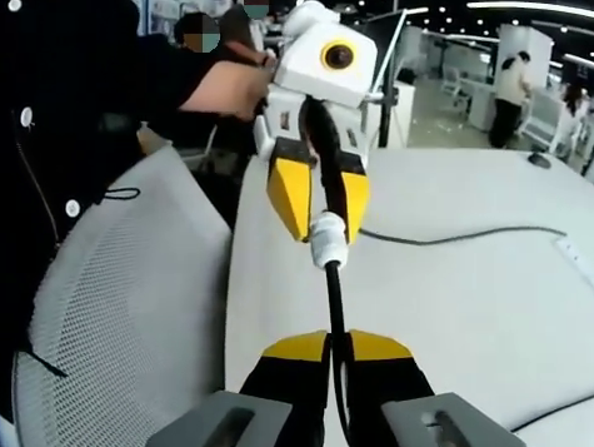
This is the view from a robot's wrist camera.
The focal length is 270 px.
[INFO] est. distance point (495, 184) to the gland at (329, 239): 60.3 centimetres.
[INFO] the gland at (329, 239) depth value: 13.7 centimetres.
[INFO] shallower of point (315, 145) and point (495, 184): Point (315, 145).
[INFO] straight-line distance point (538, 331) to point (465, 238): 20.1 centimetres.
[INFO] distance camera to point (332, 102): 21.0 centimetres.
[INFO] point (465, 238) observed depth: 37.3 centimetres.
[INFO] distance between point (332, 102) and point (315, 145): 4.1 centimetres.
